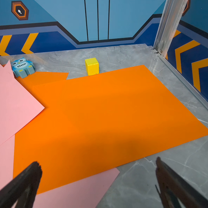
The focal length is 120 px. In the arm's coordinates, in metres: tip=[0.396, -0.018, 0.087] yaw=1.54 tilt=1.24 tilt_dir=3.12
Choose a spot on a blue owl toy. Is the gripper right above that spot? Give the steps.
Blue owl toy: pixel (22, 67)
Spot straight below the gripper: (100, 189)
Offset right in the picture: about -0.207 m
Offset up in the picture: about 0.247 m
Picture right, in the arm's axes = (cos(yaw), sin(yaw)) = (cos(1.54), sin(1.54)) = (0.031, 1.000)
Picture up, in the arm's axes = (-sin(yaw), cos(yaw)) = (-1.000, 0.031)
Move = offset right * picture right + offset up * picture up = -0.207 * (0.031, 1.000) + 0.247 * (-1.000, 0.031) = (-0.253, -0.199) m
Target = tip + move = (0.396, -0.018) + (-0.253, -0.199) = (0.143, -0.217) m
Distance to move = sqrt((-0.253)^2 + (-0.199)^2) = 0.322 m
Lined up (within 0.02 m)? 0.322 >= 0.02, so no
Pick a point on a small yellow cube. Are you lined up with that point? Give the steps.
Small yellow cube: pixel (91, 66)
Spot straight below the gripper: (100, 189)
Offset right in the picture: about -0.019 m
Offset up in the picture: about 0.234 m
Picture right, in the arm's axes = (cos(yaw), sin(yaw)) = (cos(1.54), sin(1.54)) = (0.031, 1.000)
Picture up, in the arm's axes = (-sin(yaw), cos(yaw)) = (-1.000, 0.031)
Move = offset right * picture right + offset up * picture up = -0.019 * (0.031, 1.000) + 0.234 * (-1.000, 0.031) = (-0.235, -0.012) m
Target = tip + move = (0.396, -0.018) + (-0.235, -0.012) = (0.161, -0.030) m
Distance to move = sqrt((-0.235)^2 + (-0.012)^2) = 0.235 m
Lined up (within 0.02 m)? 0.235 >= 0.02, so no
